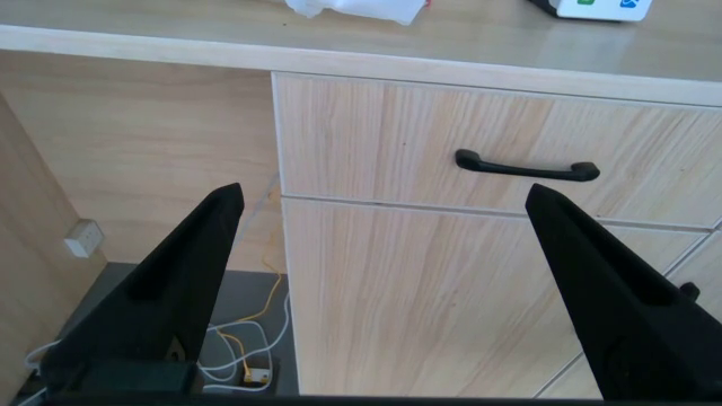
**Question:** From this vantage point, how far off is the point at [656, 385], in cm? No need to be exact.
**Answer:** About 8 cm.

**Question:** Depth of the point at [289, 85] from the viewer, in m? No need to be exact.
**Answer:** The camera is 0.28 m from the point at [289, 85].

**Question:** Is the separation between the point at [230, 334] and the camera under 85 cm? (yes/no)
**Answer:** No.

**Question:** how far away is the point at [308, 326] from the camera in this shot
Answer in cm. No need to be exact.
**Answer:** The camera is 53 cm from the point at [308, 326].

